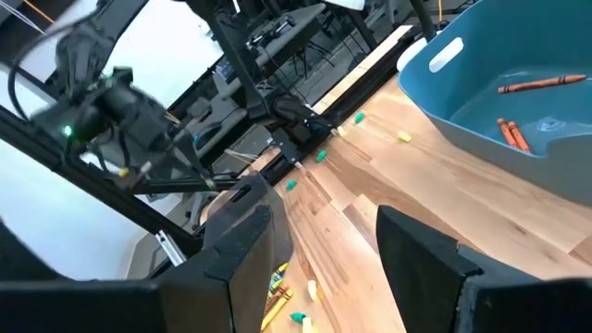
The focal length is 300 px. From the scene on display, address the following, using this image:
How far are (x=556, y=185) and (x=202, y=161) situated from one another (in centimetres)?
96.1

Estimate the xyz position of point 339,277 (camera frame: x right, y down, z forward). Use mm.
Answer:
(52, 149, 406)

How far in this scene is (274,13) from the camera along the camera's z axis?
51.01 inches

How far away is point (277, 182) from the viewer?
2.248ft

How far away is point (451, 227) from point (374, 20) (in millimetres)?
3433

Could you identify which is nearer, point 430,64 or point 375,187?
point 430,64

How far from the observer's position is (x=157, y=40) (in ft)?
9.15

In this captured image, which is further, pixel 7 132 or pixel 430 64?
pixel 7 132

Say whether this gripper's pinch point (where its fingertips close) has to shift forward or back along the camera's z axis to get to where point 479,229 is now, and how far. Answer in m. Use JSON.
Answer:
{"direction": "forward", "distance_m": 0.218}

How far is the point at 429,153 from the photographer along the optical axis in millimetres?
449

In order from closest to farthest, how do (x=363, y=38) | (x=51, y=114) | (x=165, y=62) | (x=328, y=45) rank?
(x=51, y=114) < (x=363, y=38) < (x=165, y=62) < (x=328, y=45)

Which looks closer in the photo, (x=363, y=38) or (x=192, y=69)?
(x=363, y=38)

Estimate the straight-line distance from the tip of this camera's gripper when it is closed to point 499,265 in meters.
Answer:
0.06

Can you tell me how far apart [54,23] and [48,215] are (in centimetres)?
172.9

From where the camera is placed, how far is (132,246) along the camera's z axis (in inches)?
127.87

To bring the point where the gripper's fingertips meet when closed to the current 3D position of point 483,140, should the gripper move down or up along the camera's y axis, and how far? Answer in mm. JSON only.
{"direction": "up", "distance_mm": 47}

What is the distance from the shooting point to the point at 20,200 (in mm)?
2501

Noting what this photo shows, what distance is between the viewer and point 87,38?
410 millimetres

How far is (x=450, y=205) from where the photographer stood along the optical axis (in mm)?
368

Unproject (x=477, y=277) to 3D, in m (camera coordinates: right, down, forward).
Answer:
(0.035, 0.022, 0.059)

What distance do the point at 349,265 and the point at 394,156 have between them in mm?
195

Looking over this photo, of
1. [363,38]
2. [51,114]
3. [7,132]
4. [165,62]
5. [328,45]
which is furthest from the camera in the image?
[328,45]

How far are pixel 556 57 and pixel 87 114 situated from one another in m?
0.62

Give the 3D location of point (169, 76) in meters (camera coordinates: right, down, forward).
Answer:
(-1.299, -0.898, 2.950)

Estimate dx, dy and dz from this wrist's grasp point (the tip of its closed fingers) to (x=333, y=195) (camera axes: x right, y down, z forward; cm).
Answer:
(4.6, 3.2, 41.9)

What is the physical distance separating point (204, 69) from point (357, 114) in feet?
8.92

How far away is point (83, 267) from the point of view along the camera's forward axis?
269.4 cm
